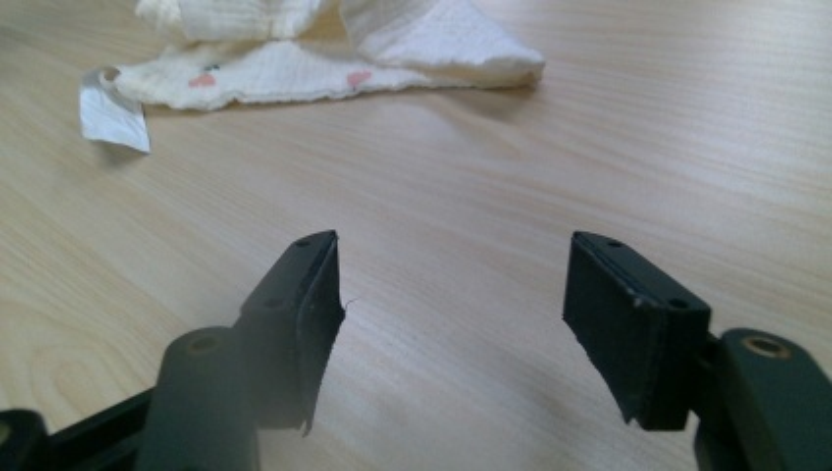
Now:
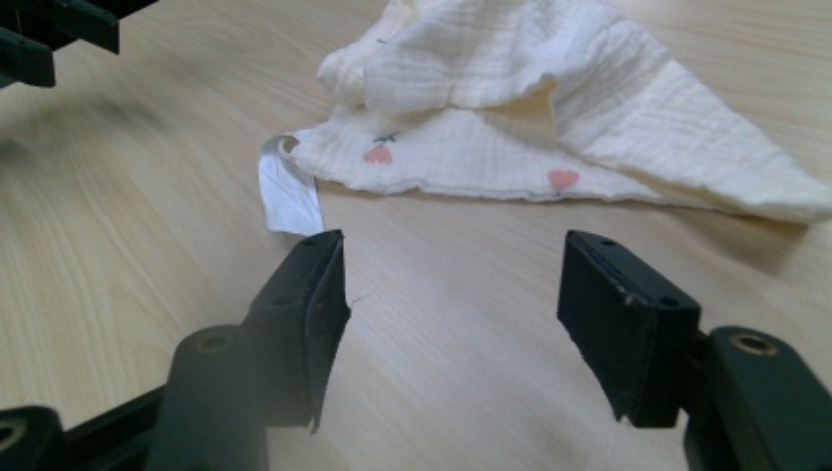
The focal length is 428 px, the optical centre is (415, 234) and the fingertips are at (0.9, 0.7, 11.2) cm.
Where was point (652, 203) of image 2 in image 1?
[427, 87]
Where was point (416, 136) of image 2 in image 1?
[239, 63]
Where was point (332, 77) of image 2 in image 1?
[152, 15]
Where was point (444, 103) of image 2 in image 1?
[265, 35]
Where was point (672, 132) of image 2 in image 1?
[441, 34]
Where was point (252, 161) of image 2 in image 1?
[74, 97]
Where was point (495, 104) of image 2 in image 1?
[305, 29]
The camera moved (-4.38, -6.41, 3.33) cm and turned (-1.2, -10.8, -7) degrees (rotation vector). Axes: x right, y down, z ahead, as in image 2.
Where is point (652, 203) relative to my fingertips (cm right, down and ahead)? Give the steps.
In image 1: (427, 87)
Lens distortion: small
Corrected for the turn = (427, 87) rotated by (1.2, 10.8, 7) degrees = (529, 80)
Shift in x = 529 - 652 = -123 px
Pixels from centre = 529 - 415 = 114 px
Depth = (focal length * move right - pixels from centre * move ahead) / shift = (428 * (-4.38) - 114 * 3.33) / (-123) = (-1874.64 - 379.62) / (-123) = -2254.26 / (-123) = 18.3 cm
Right of the camera = (x - centre x) * depth / focal length = (652 - 415) * 18.3 / 428 = 10.1 cm
Down from the camera = (y - centre y) * depth / focal length = (203 - 234) * 18.3 / 428 = -1.3 cm
From the fingertips = (right, down, depth) - fingertips = (10.1, -1.3, 18.3) - (0.9, 0.7, 11.2) = (9.2, -2.0, 7.1) cm
Between the fingers? no
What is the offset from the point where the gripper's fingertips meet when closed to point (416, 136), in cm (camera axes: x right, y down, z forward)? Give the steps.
In image 1: (239, 63)
Lens distortion: small
Corrected for the turn = (239, 63) rotated by (1.2, 10.8, 7) degrees = (347, 47)
Shift in y = 47 - 136 = -89 px
Pixels from centre = 47 - 234 = -187 px
Depth = (focal length * move down - pixels from centre * move ahead) / shift = (428 * (-6.41) - (-187) * 3.33) / (-89) = (-2743.48 - (-622.71)) / (-89) = -2120.77 / (-89) = 23.8 cm
Right of the camera = (x - centre x) * depth / focal length = (416 - 415) * 23.8 / 428 = 0.1 cm
Down from the camera = (y - centre y) * depth / focal length = (136 - 234) * 23.8 / 428 = -5.4 cm
From the fingertips = (right, down, depth) - fingertips = (0.1, -5.4, 23.8) - (0.9, 0.7, 11.2) = (-0.8, -6.1, 12.6) cm
Between the fingers? no
